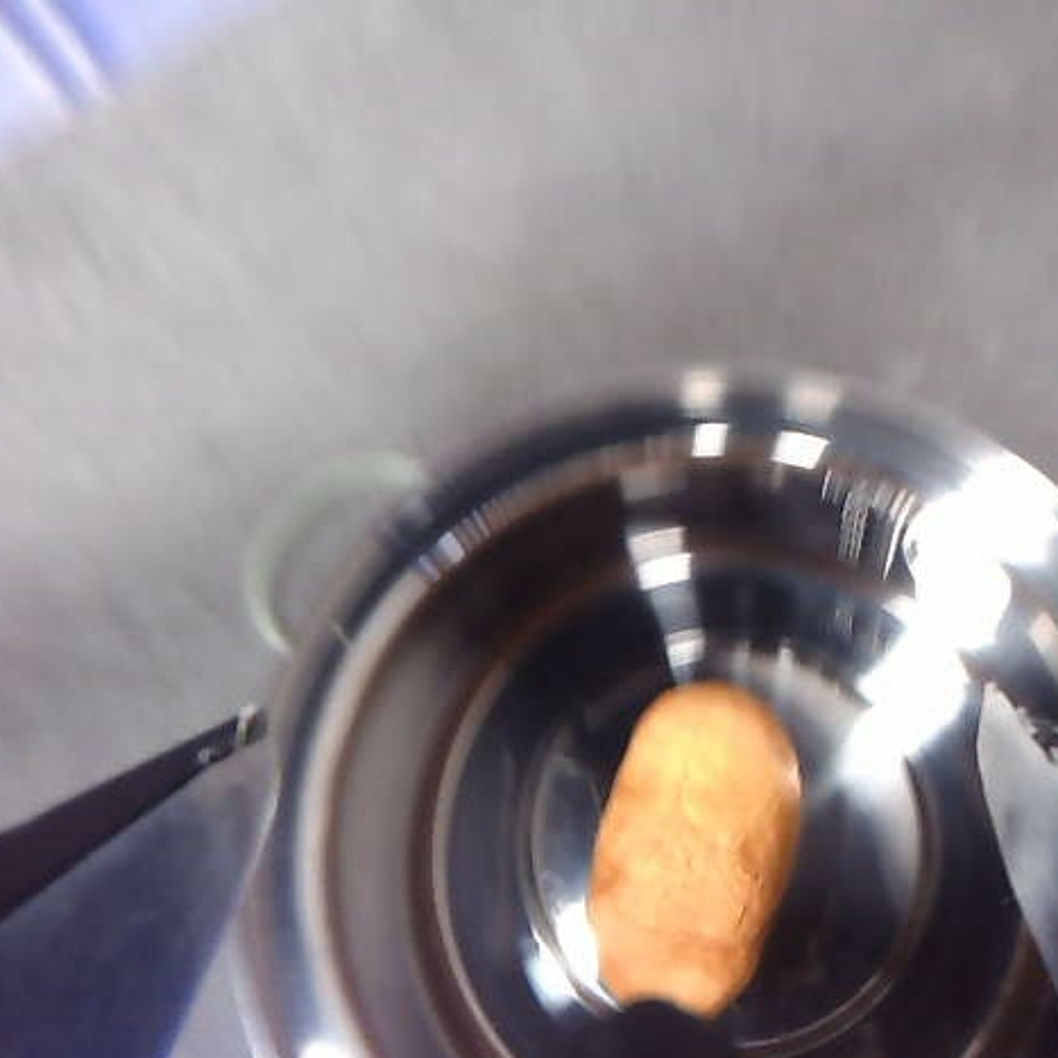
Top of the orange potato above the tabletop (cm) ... 10.6
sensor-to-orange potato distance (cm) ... 27.4
